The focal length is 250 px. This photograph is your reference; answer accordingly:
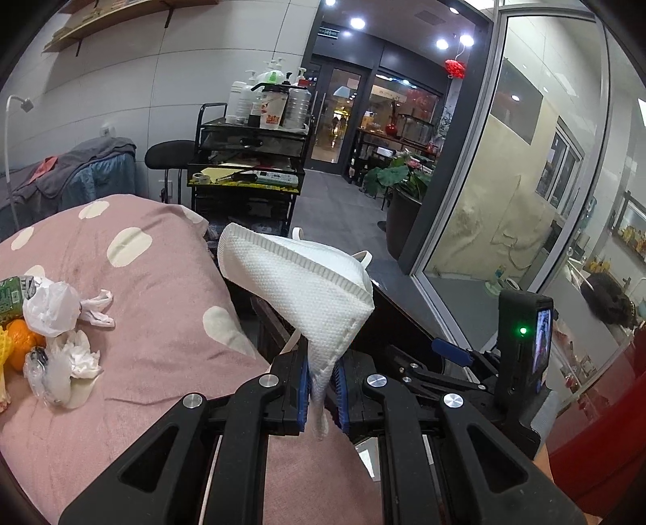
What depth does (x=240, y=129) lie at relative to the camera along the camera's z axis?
2.017 ft

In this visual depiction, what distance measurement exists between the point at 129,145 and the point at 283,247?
124.4 centimetres

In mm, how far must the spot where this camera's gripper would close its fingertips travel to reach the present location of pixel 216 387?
93

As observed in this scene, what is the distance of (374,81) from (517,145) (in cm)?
318.2

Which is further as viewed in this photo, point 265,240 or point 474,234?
point 474,234

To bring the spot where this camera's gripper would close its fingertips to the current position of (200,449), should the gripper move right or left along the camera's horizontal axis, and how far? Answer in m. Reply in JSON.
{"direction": "left", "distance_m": 0.035}

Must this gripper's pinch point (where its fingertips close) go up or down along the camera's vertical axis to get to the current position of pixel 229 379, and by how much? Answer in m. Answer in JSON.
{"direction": "down", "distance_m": 0.046}

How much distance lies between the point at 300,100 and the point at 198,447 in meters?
0.809

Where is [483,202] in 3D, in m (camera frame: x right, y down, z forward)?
(1.077, -0.462, 1.391)

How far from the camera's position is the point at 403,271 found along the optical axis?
1739 mm

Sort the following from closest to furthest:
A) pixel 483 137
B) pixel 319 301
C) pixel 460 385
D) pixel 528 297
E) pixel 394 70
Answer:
1. pixel 319 301
2. pixel 528 297
3. pixel 460 385
4. pixel 483 137
5. pixel 394 70

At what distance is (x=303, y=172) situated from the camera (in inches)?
27.49

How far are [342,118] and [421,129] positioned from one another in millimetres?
1408

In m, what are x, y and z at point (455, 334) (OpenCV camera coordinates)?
(0.752, 0.366, 1.248)

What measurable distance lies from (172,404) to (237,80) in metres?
1.229

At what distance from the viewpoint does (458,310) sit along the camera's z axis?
140.6 cm

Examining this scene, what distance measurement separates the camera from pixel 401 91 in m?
3.372

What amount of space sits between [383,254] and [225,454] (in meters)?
2.190

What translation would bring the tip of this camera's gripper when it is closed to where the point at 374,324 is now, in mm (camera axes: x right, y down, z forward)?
(91, 62, 302)

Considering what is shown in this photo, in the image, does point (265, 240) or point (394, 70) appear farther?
point (394, 70)

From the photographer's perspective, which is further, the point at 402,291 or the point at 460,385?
the point at 402,291

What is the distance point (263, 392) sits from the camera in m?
0.071

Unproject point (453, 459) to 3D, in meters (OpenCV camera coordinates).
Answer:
(0.034, 0.050, 0.045)

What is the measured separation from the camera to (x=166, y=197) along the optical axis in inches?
36.52

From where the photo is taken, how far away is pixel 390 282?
1.602m

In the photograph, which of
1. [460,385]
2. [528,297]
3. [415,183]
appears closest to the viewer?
[528,297]

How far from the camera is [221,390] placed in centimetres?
15.0
